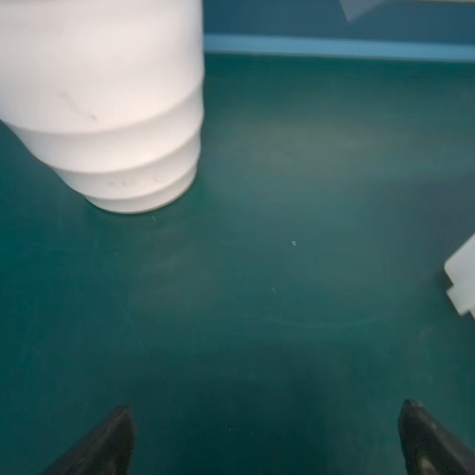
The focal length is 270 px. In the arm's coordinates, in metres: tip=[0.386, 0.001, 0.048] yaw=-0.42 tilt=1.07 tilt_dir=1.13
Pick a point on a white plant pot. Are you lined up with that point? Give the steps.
White plant pot: pixel (86, 103)
Where the gripper would land if lowered straight down: (260, 419)
Gap right in the picture ≈ -0.077 m
Gap up in the picture ≈ 0.103 m
Picture right, in the arm's axes = (cos(yaw), sin(yaw)) = (cos(-0.42), sin(-0.42)) = (0.913, -0.408)
Picture up, in the arm's axes = (-sin(yaw), cos(yaw)) = (0.408, 0.913)
Move = gap right × picture right + gap up × picture up = -0.077 × (0.913, -0.408) + 0.103 × (0.408, 0.913) = (-0.028, 0.125) m
Goal = tip + move = (0.386, 0.001) + (-0.028, 0.125) = (0.358, 0.126) m
Distance to move = √((-0.028)² + 0.125²) = 0.128 m
Lined up (within 0.02 m)? 0.128 ≥ 0.02, so no
